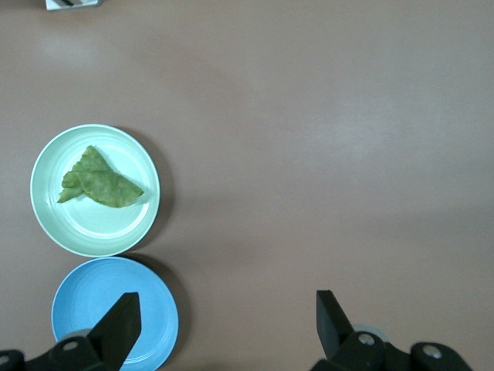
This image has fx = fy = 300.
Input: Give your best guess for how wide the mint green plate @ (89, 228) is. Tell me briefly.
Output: Around 19.5 cm, I'd say.
